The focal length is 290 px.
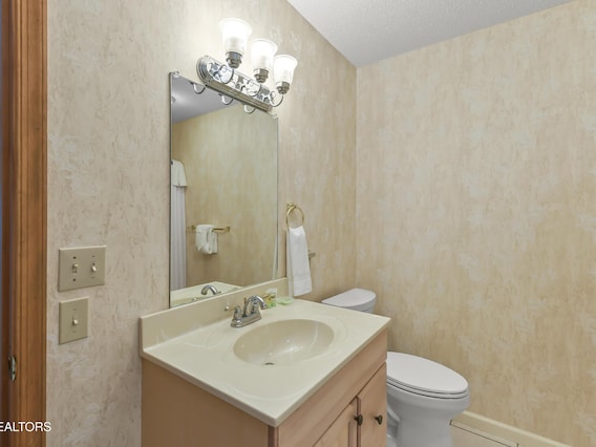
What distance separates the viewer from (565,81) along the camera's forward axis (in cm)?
159

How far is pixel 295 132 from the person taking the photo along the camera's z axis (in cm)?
161

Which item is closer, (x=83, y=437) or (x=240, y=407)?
(x=240, y=407)

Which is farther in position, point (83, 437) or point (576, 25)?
point (576, 25)

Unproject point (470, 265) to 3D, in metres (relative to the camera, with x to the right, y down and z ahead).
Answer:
(1.06, 0.26, 1.83)

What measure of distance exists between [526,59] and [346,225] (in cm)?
140

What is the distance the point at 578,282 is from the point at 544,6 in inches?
59.0

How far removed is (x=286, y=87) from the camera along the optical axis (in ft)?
4.39

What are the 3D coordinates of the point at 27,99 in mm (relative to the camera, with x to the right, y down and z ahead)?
(-649, -298, 691)

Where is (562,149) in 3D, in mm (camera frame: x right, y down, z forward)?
(1425, -399, 1600)

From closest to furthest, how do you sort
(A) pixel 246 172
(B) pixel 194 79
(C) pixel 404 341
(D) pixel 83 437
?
1. (D) pixel 83 437
2. (B) pixel 194 79
3. (A) pixel 246 172
4. (C) pixel 404 341

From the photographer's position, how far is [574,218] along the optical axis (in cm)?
158

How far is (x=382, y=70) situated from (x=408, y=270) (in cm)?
143

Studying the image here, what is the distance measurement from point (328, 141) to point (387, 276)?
103cm

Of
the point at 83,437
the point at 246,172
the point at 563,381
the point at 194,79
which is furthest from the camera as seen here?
the point at 563,381

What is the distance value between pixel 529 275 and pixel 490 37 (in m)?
1.42

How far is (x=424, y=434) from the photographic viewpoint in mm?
1455

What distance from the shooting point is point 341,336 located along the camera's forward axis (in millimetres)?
1052

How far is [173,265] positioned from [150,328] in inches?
8.4

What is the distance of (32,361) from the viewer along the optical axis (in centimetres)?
71

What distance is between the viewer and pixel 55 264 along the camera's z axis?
2.46ft

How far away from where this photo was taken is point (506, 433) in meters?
1.72

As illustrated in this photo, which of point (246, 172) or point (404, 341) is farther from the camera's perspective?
point (404, 341)
